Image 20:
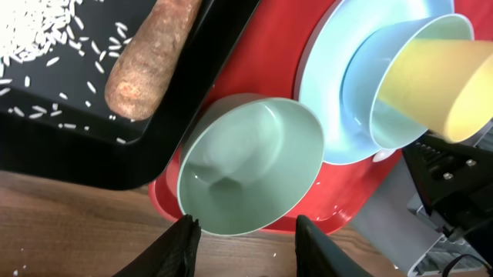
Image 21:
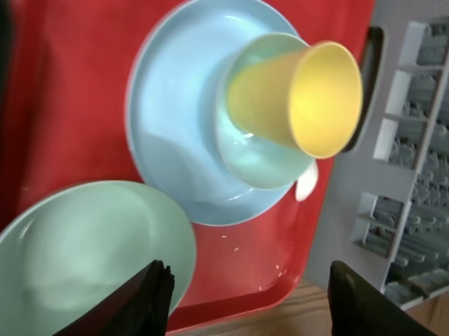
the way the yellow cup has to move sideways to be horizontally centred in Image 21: left.
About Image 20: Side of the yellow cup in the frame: right.
